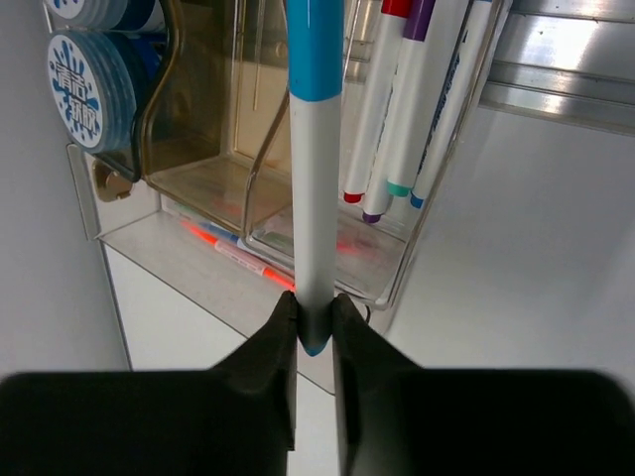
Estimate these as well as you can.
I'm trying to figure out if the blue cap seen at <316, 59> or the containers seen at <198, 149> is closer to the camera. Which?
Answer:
The blue cap
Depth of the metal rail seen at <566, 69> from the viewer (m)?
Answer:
0.161 meters
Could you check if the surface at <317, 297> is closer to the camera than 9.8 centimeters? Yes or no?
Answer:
No
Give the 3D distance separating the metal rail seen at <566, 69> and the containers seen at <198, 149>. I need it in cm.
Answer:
20.2 centimeters
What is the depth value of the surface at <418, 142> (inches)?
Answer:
7.1 inches
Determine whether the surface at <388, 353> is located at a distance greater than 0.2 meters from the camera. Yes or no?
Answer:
No
